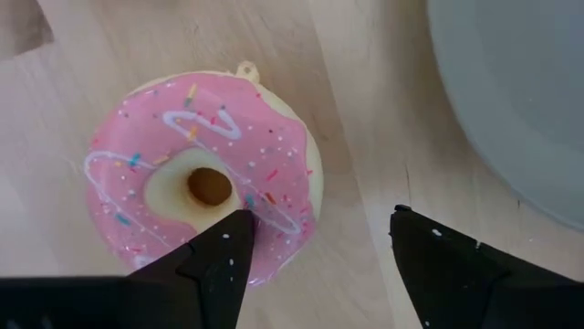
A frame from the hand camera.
If this photo were rotated a quarter turn clockwise, which part would the grey plate at pixel (509, 42) end up in, bottom or top?
Answer: Bottom
If the goal is to get the grey plate at pixel (509, 42) nearer the photo's vertical midline, should I tap its left or right side?
Answer: Right
